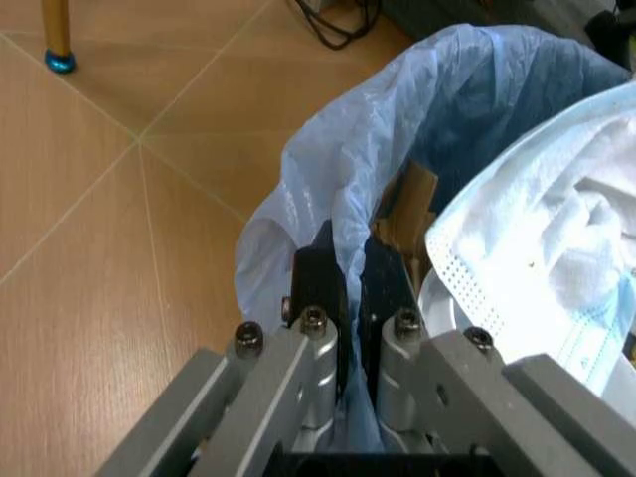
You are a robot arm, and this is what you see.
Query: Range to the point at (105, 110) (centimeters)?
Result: Roughly 40.5 centimeters
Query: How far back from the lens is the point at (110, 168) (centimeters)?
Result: Roughly 37.9 centimeters
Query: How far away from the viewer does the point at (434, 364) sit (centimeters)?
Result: Roughly 7.7 centimeters
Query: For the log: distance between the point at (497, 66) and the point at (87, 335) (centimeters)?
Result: Roughly 36.4 centimeters
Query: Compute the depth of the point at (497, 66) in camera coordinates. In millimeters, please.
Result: Roughly 141 millimeters
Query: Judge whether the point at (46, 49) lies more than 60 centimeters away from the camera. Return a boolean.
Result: False
